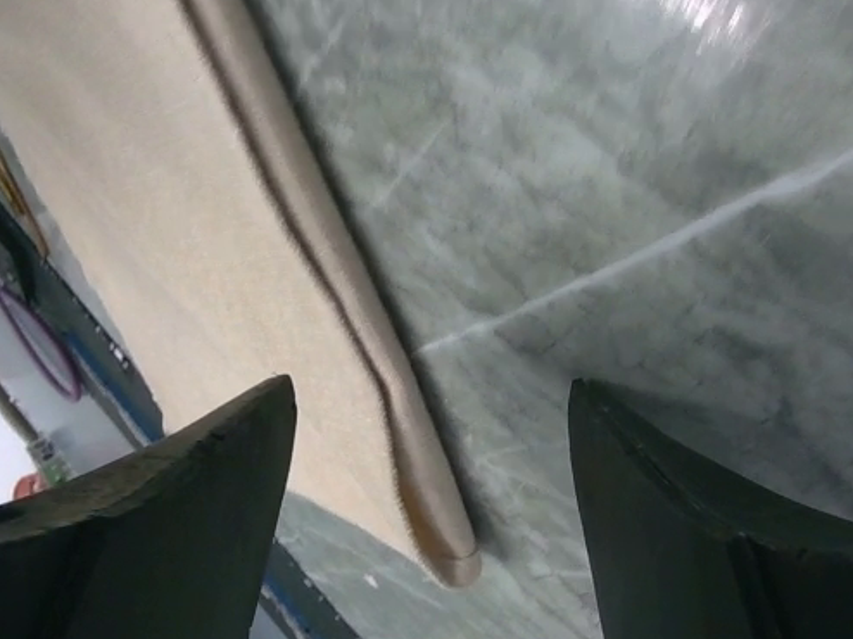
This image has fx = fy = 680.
**remaining TCP advance to the beige napkin at pixel x=106, y=38?
1) 0.059m 2) 0.123m 3) 0.028m**
2) 0.123m

**Should the TCP slide left or right to align with the beige napkin at pixel x=106, y=38?
1) left 2) right**
1) left

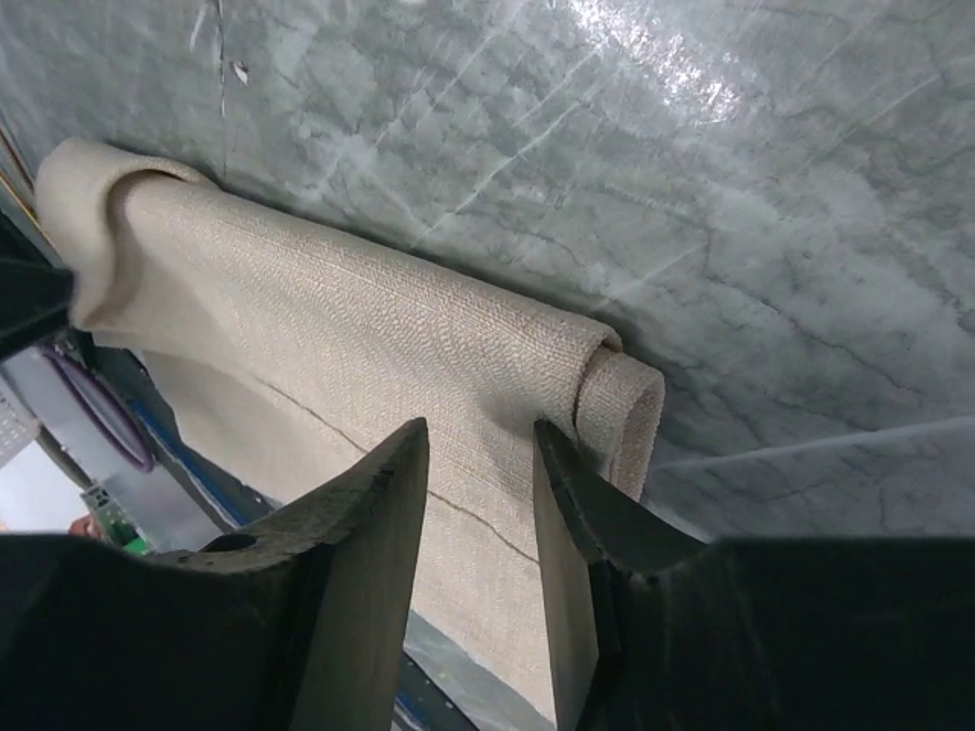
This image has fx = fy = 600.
**remaining TCP advance to the cloth at pixel x=293, y=338?
1) 0.033m 2) 0.023m 3) 0.016m 4) 0.048m**
4) 0.048m

**Should the TCP slide left or right to align with the cloth at pixel x=293, y=338?
1) right 2) left**
2) left

